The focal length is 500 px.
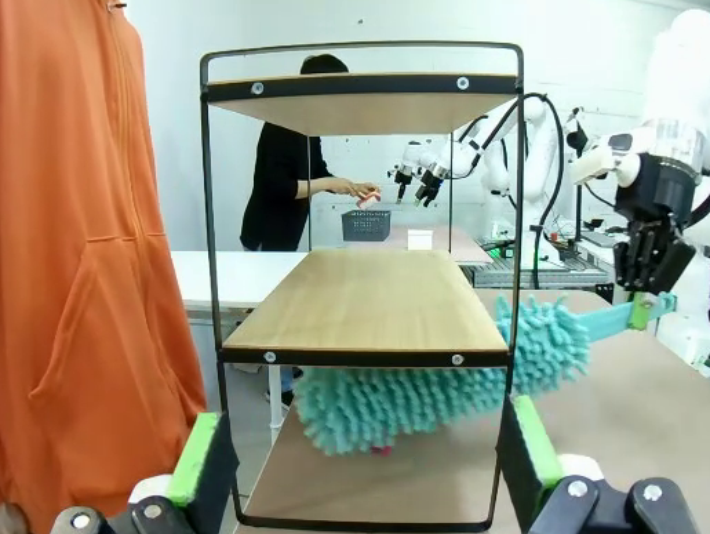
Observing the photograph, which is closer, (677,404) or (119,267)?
(119,267)

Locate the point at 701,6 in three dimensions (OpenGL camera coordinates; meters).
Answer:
(2.950, 2.226, -3.078)

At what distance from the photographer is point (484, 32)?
3341 mm

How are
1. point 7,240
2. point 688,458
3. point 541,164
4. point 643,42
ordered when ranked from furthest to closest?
point 643,42 > point 541,164 > point 688,458 > point 7,240

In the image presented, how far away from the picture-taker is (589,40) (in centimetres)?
330.6

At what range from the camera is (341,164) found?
11.641ft

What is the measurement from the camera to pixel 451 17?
333.6cm

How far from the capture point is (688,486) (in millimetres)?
369

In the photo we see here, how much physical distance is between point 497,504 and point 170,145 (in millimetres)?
2202

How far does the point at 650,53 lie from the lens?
129.44 inches

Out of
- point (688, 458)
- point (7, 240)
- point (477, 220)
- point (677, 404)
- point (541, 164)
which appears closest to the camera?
point (7, 240)

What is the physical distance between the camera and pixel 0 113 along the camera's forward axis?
1.069 ft

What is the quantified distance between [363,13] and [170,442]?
3.52 m

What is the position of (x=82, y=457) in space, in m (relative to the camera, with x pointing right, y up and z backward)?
(-0.264, -0.184, -0.408)

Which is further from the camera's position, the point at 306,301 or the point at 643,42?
the point at 643,42

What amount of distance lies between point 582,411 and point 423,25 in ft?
11.25

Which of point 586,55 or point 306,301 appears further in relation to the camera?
point 586,55

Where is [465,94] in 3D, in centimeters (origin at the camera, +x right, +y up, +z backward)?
(6.8, 10.6, -28.8)

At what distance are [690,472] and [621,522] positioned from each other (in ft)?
1.44

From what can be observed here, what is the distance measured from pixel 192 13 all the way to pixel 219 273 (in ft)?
5.84

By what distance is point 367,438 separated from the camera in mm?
406

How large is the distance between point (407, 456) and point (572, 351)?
0.19 m

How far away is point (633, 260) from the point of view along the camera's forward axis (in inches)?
18.43
